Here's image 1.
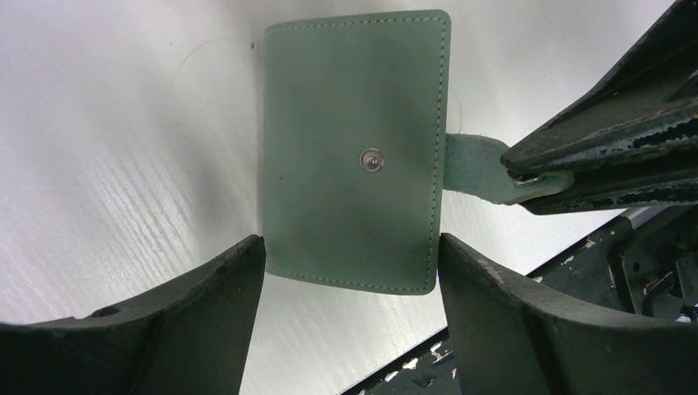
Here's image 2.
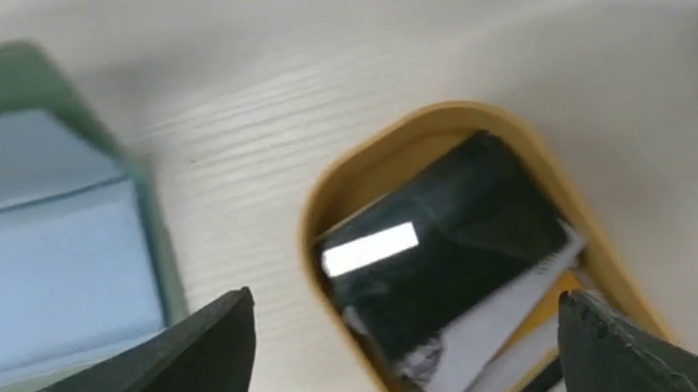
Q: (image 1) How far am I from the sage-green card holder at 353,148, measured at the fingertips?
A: 4.0 cm
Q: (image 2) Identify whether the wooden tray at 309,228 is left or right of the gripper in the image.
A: Left
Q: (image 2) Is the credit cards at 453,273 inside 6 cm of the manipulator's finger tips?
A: Nope
